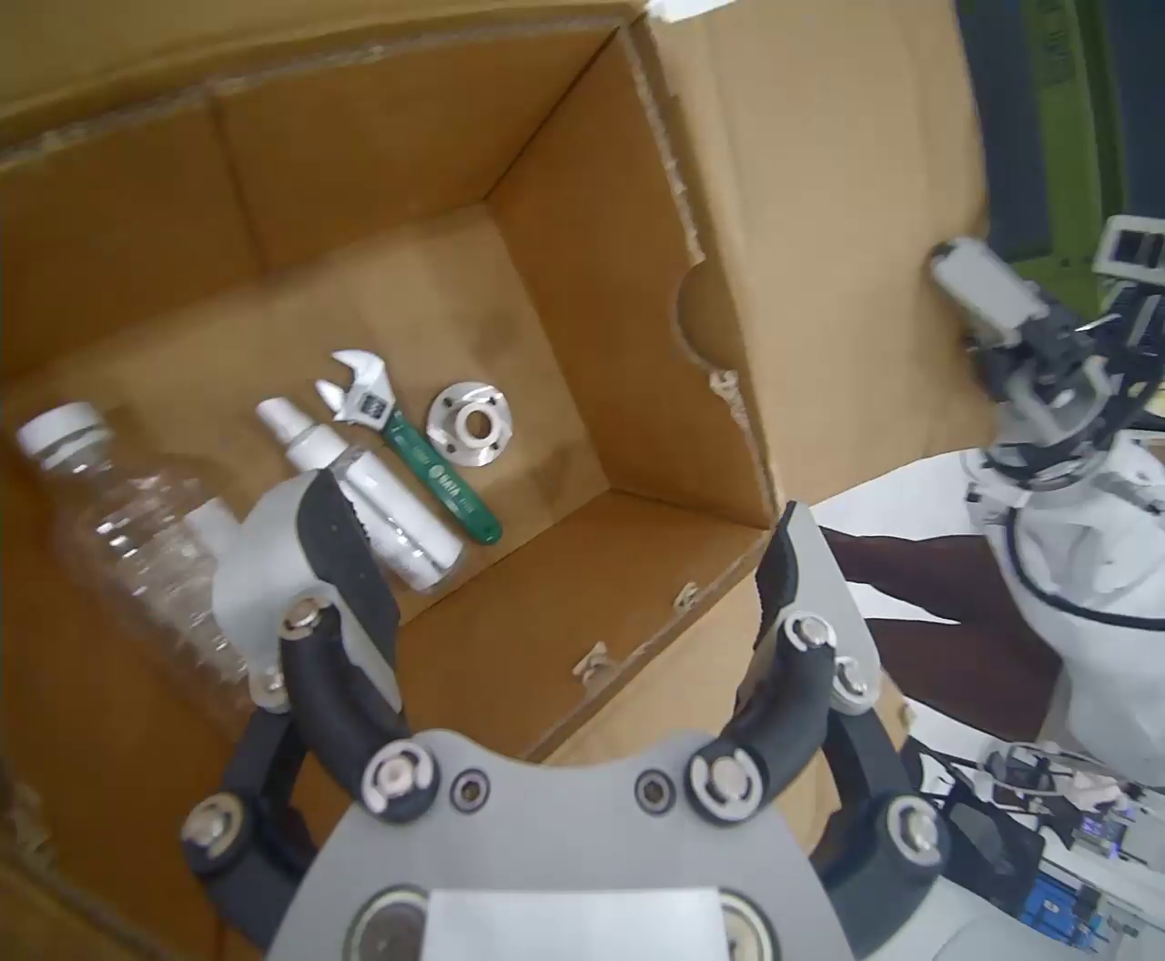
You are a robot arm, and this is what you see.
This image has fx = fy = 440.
how wide the round metal flange seen at (x=467, y=401) is?
4.6 centimeters.
